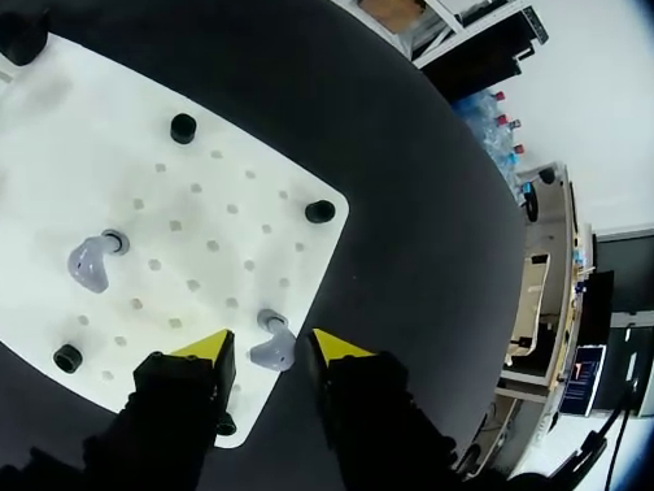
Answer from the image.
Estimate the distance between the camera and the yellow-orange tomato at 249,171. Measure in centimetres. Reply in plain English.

I don't see any yellow-orange tomato in this image.

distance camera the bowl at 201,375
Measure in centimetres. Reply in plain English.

I don't see any bowl in this image.

